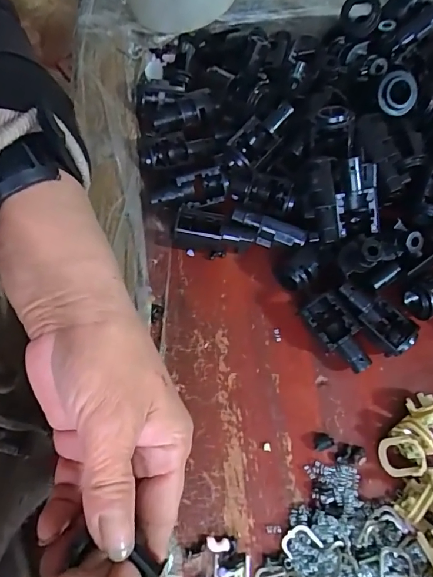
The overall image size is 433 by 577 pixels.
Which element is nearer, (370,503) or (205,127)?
(370,503)

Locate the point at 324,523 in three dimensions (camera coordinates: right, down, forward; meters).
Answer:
(0.058, 0.126, 0.228)

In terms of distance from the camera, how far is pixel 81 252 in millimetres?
188

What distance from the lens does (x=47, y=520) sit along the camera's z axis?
0.179 m

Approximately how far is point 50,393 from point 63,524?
0.181ft

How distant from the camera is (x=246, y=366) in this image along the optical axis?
26.4cm

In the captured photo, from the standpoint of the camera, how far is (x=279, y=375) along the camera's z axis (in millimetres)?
263

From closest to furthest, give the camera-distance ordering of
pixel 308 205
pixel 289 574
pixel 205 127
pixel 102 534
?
pixel 102 534 < pixel 289 574 < pixel 308 205 < pixel 205 127

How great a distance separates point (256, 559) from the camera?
22.7 cm

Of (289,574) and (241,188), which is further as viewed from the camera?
(241,188)

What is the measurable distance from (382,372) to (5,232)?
22.9cm

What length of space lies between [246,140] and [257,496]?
0.222 m

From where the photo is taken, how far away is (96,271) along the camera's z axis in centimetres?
18.7

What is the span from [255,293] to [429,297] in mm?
109

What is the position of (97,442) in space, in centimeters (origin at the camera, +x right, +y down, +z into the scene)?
(-4.6, 5.9, 16.3)

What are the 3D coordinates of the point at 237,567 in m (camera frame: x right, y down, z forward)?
(0.011, 0.145, 0.222)

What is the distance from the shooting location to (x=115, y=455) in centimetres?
16.4

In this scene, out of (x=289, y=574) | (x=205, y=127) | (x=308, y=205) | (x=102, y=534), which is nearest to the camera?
(x=102, y=534)

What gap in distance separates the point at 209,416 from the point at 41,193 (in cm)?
15.2

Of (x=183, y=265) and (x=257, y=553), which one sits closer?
(x=257, y=553)

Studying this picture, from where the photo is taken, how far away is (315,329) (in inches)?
10.22

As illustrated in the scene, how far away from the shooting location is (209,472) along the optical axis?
241 mm

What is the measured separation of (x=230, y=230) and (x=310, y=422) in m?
0.129
